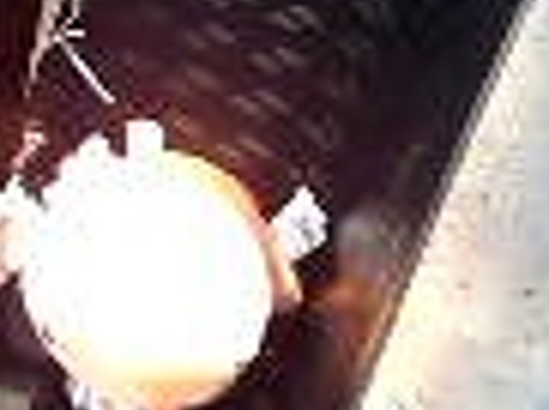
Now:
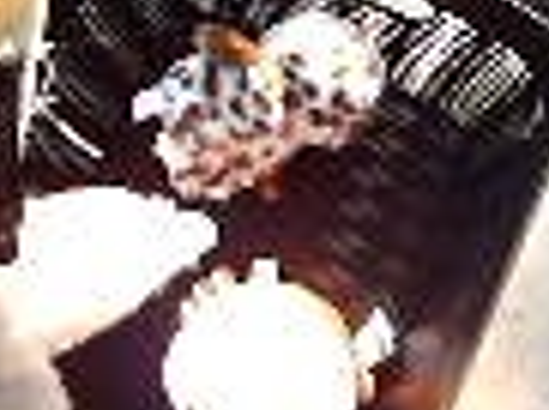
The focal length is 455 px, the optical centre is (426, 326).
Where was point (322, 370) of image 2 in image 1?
[230, 267]
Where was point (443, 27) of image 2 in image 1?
out of view
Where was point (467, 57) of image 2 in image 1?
out of view
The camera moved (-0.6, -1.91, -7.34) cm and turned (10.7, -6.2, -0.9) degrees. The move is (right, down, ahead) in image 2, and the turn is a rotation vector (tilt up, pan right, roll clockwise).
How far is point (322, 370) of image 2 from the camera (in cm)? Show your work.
Same point in image 1: (230, 267)
Lens distortion: too large to triangulate
Estimated depth ≈ 25.7 cm
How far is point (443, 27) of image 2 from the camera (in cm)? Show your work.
Same point in image 1: out of view, so can't triangulate
Estimated depth ≈ 25.2 cm
